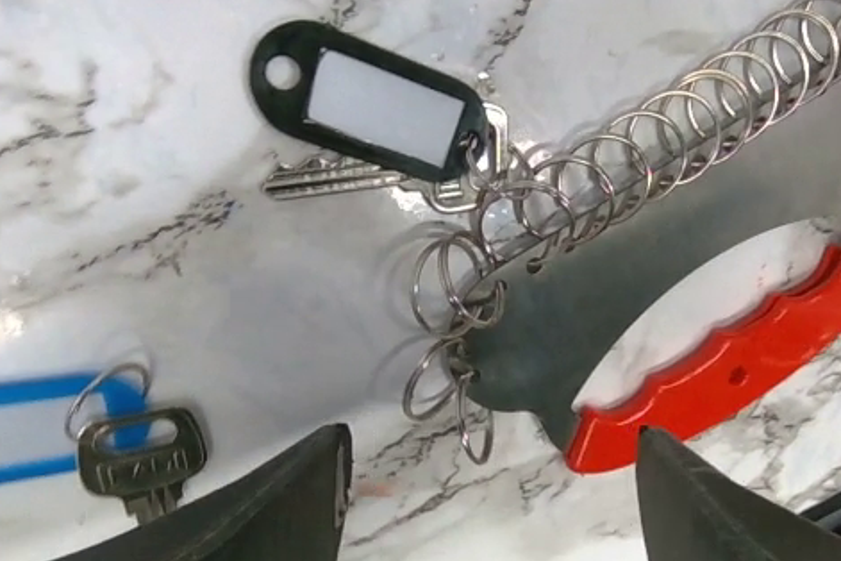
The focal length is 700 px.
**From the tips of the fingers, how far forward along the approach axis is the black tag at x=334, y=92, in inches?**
The black tag at x=334, y=92 is 1.8 inches ahead.

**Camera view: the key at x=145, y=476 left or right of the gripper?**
Hmm, left.

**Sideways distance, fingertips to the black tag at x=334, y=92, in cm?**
3.0 centimeters left, approximately.

